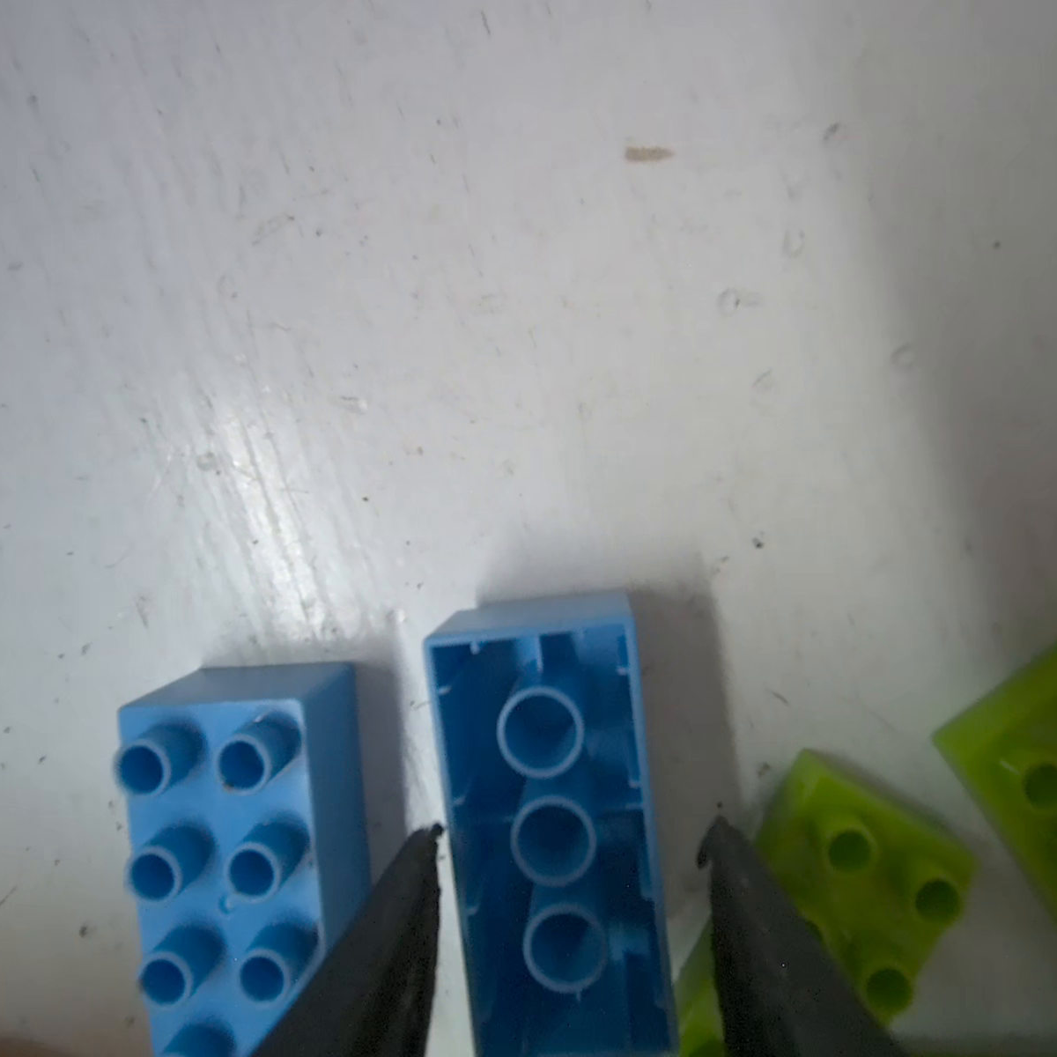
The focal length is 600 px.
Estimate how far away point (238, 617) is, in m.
0.12
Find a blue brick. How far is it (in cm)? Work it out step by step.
Pixel: (529, 666)
Edge pixels: (451, 841), (653, 820)
Apparent span = √((653 - 451)² + (841 - 820)²) = 203 px
Physical span ≈ 3.1 cm
Distance from the camera = focal length × physical span / apparent span = 600 × 3.1 / 203 = 9.2 cm
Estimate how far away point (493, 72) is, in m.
0.11
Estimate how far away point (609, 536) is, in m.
0.11
